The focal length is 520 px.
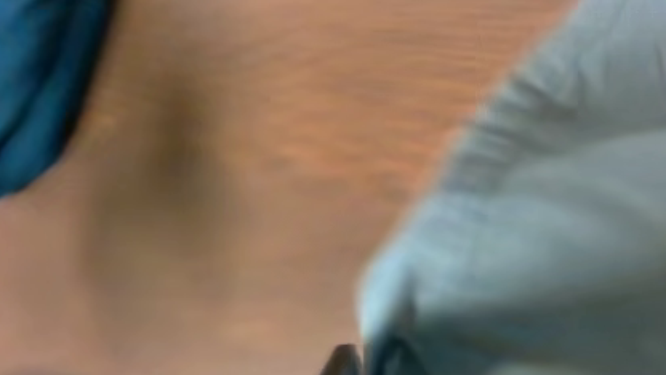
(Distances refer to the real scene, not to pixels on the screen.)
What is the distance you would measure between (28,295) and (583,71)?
45.2 centimetres

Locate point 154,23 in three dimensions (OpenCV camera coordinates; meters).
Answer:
(-0.147, -0.136, 0.443)

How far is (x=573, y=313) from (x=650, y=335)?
3.2 cm

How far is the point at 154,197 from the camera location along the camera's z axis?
0.394 meters

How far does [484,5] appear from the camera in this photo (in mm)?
286

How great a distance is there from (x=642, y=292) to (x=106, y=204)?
0.376 metres

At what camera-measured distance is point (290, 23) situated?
361mm

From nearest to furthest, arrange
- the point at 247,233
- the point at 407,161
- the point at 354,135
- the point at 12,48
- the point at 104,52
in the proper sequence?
1. the point at 407,161
2. the point at 354,135
3. the point at 247,233
4. the point at 12,48
5. the point at 104,52

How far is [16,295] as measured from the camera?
45.6 centimetres

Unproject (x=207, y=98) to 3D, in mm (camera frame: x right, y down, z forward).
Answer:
(-91, -65, 387)

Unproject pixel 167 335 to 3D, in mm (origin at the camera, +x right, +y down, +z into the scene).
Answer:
(-110, 99, 355)

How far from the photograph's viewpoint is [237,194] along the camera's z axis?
35.1cm

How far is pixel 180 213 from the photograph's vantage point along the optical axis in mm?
375

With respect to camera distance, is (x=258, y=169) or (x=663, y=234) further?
(x=258, y=169)

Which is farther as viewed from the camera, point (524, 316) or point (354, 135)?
point (354, 135)

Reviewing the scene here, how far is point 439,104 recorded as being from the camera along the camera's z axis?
286 mm

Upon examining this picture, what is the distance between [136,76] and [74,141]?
3.32 inches

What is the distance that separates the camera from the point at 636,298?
0.704 ft

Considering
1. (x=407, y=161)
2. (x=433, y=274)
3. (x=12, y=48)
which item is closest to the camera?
(x=433, y=274)

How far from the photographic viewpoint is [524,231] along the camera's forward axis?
24.7cm

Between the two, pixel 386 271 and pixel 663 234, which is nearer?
pixel 663 234

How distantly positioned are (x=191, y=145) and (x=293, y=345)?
168 millimetres

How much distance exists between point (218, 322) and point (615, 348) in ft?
0.750
